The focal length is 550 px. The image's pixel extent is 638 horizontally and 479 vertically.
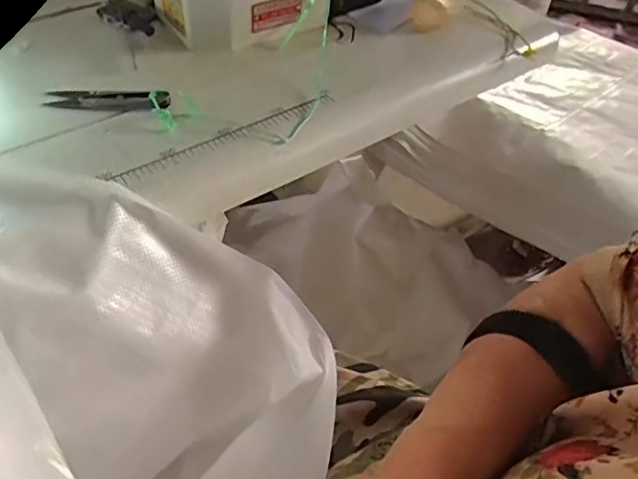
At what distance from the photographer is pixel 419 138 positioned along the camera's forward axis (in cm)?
71.2

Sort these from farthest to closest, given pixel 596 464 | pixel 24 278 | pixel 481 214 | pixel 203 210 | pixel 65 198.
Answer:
pixel 481 214
pixel 203 210
pixel 65 198
pixel 24 278
pixel 596 464

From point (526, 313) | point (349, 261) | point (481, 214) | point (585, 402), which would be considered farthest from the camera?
point (349, 261)

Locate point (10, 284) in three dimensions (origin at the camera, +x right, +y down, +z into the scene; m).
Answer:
(-0.187, 0.027, 0.332)

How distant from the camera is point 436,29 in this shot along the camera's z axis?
544 mm

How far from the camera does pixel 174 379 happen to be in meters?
0.40

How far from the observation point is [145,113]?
0.42 metres

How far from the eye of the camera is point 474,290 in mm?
808

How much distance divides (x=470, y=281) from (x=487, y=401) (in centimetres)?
56.0

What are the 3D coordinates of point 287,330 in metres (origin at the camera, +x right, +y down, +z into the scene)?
(-0.025, 0.072, 0.429)

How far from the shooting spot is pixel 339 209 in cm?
86.6

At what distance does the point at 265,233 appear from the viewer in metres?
0.91

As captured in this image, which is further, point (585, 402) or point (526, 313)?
point (526, 313)

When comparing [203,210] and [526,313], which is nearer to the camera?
[526,313]

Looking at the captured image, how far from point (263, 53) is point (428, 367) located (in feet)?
1.67

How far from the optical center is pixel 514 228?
674mm

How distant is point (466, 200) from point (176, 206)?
41.8 cm

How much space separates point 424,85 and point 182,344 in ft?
1.34

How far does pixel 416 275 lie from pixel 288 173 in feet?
1.42

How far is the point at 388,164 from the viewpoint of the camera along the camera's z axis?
78.3 centimetres

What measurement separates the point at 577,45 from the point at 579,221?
0.26 m

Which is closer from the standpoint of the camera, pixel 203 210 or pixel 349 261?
pixel 203 210

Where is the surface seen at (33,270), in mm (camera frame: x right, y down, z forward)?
(-178, 19, 340)
